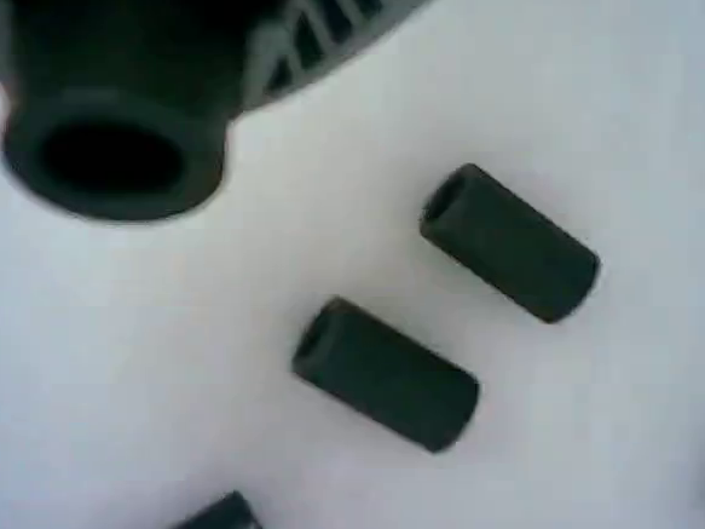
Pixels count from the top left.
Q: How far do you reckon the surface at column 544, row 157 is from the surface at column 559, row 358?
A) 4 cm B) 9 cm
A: B
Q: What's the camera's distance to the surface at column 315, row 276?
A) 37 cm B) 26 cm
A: B
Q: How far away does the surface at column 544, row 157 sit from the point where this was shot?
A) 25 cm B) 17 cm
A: A
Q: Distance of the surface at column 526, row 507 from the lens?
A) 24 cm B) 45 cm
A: A
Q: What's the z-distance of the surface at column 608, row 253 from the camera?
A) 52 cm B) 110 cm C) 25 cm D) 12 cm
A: C
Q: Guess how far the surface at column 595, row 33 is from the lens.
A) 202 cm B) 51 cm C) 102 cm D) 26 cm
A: D
